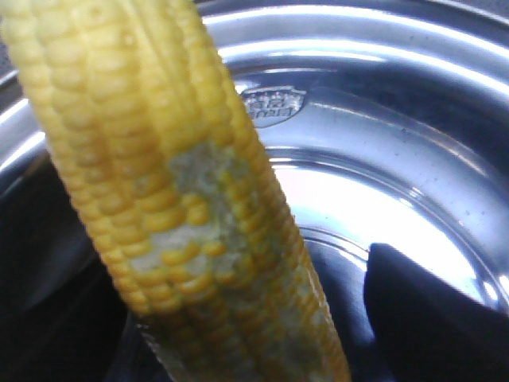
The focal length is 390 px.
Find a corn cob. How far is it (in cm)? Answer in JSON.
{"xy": [160, 158], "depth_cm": 7.8}
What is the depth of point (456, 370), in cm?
7.6
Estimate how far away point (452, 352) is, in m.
0.077
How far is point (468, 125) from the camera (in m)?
0.128
